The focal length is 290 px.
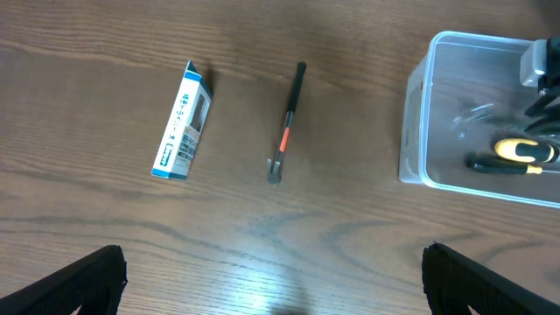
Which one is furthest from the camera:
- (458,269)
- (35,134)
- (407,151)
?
(35,134)

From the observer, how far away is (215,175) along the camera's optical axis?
410 mm

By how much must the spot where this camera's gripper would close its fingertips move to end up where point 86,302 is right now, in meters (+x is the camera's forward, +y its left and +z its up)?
(-0.026, 0.047, -0.002)

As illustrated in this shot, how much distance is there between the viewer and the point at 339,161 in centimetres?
40.9

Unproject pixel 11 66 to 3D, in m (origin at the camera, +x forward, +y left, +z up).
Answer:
(0.443, 0.425, 0.143)

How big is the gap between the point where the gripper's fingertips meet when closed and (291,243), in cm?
31.0

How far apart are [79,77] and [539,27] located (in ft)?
2.34

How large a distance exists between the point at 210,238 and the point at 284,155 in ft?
0.52

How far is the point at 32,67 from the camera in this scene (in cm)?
44.2

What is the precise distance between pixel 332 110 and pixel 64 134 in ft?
1.33

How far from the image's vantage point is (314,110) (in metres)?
0.42

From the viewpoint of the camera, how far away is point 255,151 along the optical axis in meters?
0.41

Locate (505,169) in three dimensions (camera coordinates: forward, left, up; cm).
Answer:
(38.6, -30.6, -1.6)

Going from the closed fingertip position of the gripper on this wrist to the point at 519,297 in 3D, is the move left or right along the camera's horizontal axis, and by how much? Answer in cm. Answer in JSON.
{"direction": "right", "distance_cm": 5.2}

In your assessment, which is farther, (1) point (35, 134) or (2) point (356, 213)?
(1) point (35, 134)

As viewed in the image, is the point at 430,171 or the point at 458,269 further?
the point at 430,171

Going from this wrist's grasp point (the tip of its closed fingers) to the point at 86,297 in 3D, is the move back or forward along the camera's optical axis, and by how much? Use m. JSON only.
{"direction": "back", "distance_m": 0.026}

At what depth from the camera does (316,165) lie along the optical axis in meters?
0.41

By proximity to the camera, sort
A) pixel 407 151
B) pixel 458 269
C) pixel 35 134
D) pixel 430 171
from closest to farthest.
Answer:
pixel 458 269, pixel 407 151, pixel 430 171, pixel 35 134

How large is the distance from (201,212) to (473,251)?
1.248 feet

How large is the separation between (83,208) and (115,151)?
0.09m

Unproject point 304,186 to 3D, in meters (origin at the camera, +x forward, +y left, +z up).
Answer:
(0.404, -0.031, -0.041)

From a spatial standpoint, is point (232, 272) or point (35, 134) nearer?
point (232, 272)

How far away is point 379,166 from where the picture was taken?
406 mm

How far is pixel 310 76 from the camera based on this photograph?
42.9 centimetres

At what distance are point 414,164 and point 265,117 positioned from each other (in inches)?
8.31

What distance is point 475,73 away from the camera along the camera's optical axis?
0.42m
